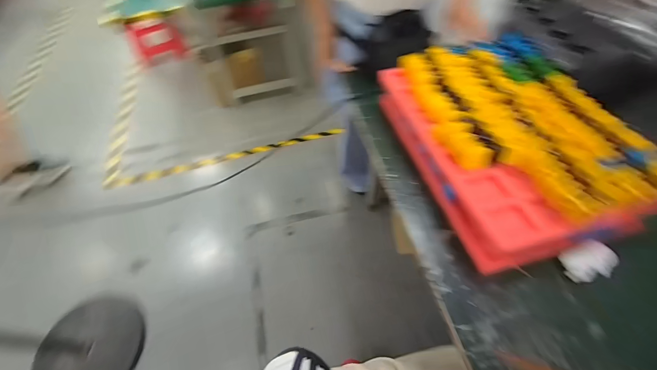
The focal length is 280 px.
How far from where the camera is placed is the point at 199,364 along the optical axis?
1.317m

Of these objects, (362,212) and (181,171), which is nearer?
(362,212)

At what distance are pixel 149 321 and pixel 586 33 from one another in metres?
1.914

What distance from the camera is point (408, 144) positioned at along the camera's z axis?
0.641 m

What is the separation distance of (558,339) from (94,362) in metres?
1.456

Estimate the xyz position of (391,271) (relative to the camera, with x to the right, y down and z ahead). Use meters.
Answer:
(0.255, 0.354, 1.162)

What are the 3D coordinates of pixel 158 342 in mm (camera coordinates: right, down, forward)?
(-773, 715, 1296)

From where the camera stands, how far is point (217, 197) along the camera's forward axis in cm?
152.1

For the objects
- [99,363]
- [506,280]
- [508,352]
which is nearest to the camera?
[508,352]

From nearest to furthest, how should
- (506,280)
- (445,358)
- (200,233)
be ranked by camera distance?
(506,280), (445,358), (200,233)

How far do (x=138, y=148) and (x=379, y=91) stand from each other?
1.602 meters

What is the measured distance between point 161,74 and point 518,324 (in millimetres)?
2206

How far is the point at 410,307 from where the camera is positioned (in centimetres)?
110.2

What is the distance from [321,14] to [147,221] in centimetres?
125.5

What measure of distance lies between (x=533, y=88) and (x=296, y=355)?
2.102 ft

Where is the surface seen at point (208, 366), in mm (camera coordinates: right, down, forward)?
(-559, 843, 1324)

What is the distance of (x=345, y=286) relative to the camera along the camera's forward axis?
1225mm

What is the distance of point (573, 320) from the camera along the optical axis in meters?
0.480

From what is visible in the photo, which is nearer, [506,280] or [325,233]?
[506,280]

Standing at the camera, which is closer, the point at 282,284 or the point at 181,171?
the point at 282,284

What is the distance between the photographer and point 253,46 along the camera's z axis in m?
1.851

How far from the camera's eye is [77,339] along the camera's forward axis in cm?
108.1

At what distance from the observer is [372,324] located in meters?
1.163
